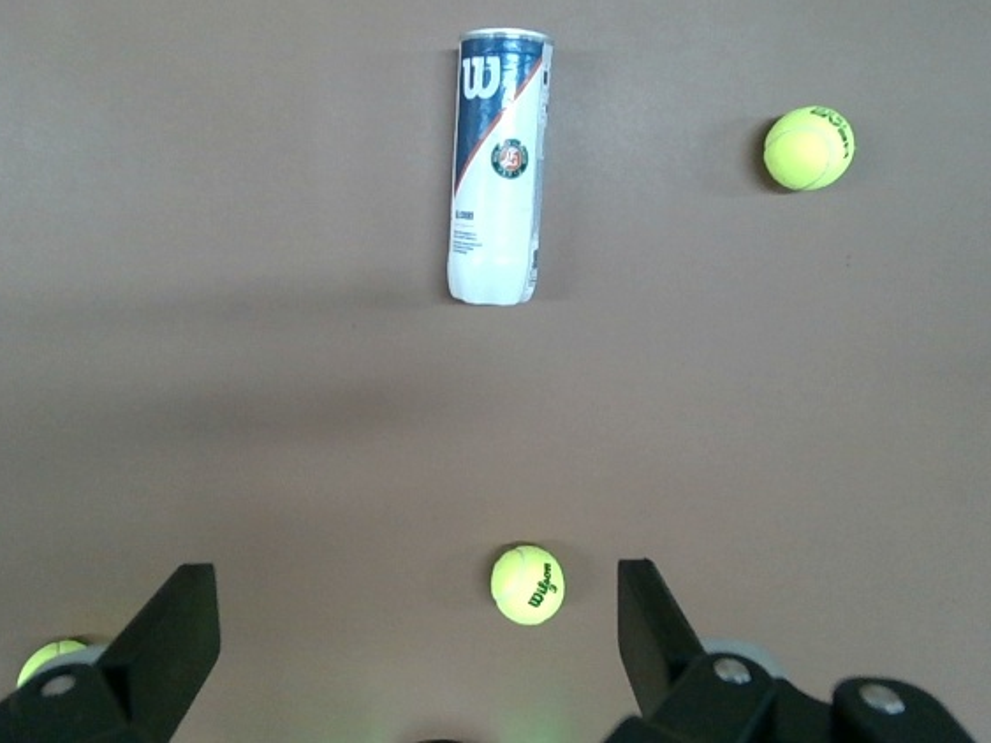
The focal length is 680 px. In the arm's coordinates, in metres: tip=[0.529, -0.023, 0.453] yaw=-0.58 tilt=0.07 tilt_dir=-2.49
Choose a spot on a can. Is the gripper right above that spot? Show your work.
Can: pixel (504, 60)
Going straight down, the gripper lands at: (457, 299)
Offset right in the image ≈ 0.038 m
Offset up in the image ≈ 0.191 m
Image right, in the arm's axes = (cos(yaw), sin(yaw)) = (cos(-0.58), sin(-0.58)) = (0.836, -0.548)
Image up, in the arm's axes = (-sin(yaw), cos(yaw)) = (0.548, 0.836)
Move = offset right · image right + offset up · image up = 0.038 · (0.836, -0.548) + 0.191 · (0.548, 0.836) = (0.136, 0.139) m
Goal = tip + move = (0.529, -0.023) + (0.136, 0.139) = (0.665, 0.116) m
Distance to move = √(0.136² + 0.139²) = 0.194 m
Lined up (within 0.02 m)? 0.194 ≥ 0.02, so no
